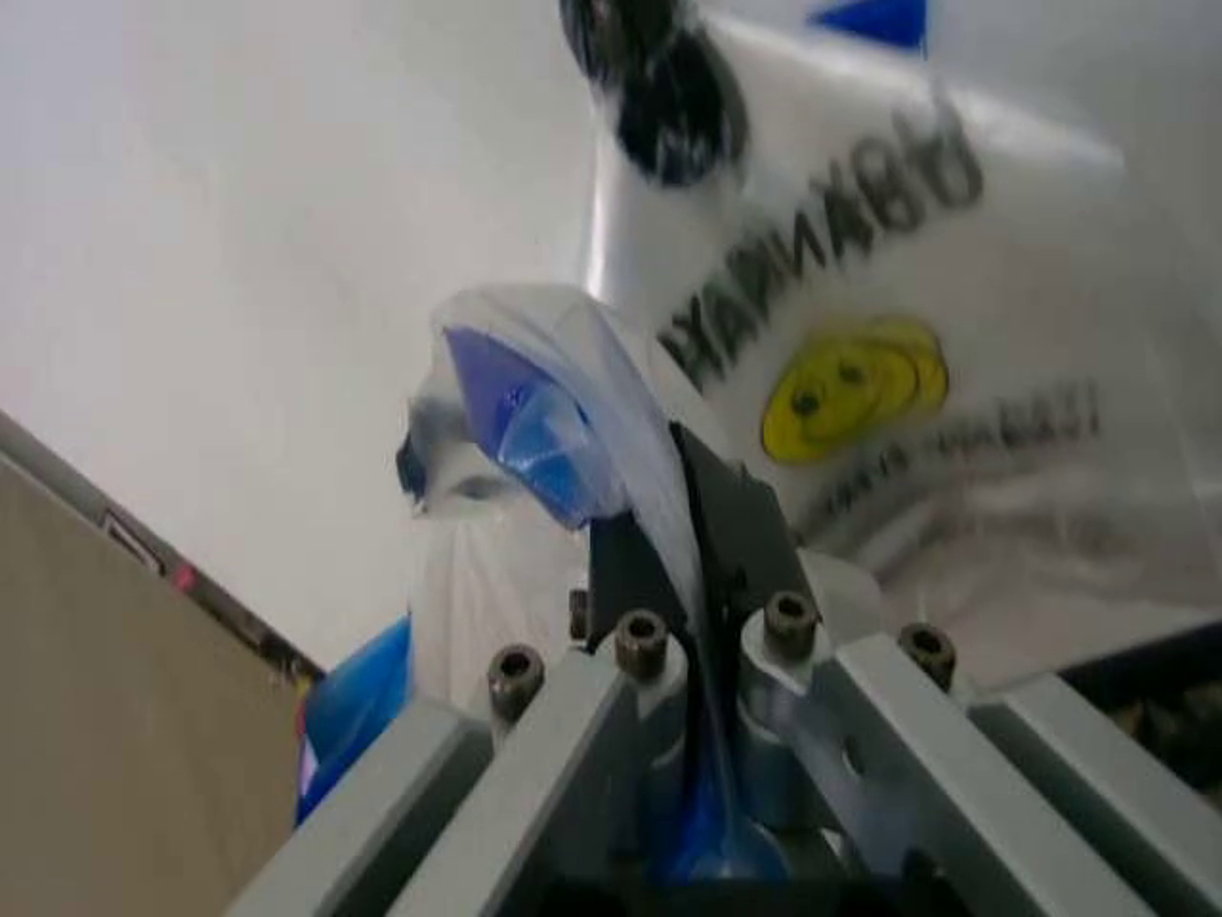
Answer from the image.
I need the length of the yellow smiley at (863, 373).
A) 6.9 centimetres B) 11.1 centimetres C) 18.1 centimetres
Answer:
B) 11.1 centimetres
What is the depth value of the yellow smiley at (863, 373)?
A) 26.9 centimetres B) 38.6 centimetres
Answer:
B) 38.6 centimetres
